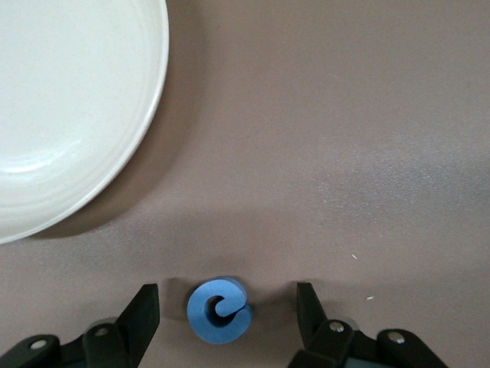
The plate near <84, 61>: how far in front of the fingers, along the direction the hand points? I'd say 2.8 cm.
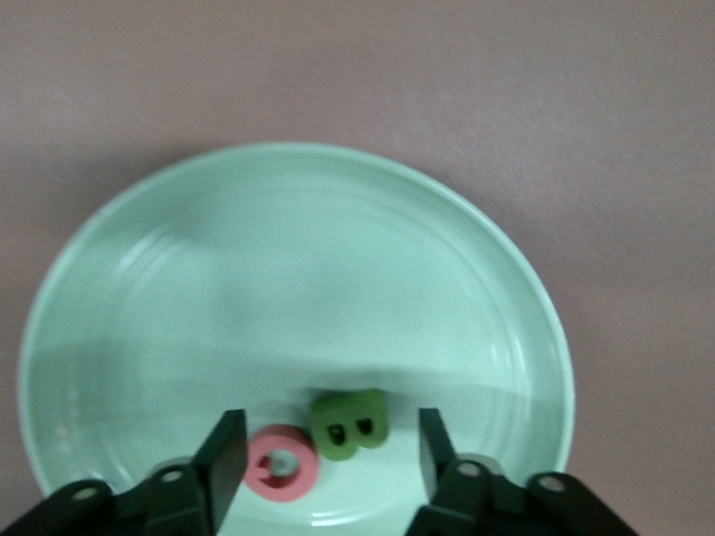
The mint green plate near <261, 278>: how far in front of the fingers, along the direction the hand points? I'd say 0.7 cm.
